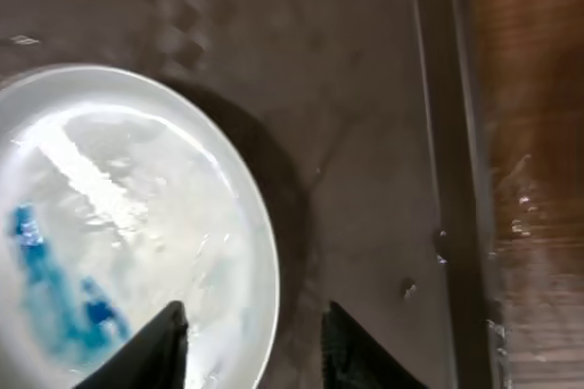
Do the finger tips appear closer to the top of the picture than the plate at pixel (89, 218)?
No.
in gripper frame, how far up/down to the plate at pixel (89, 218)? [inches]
0.9 inches down.
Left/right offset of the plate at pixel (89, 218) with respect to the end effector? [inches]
3.3 inches left.
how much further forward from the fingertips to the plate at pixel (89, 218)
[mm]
88 millimeters.
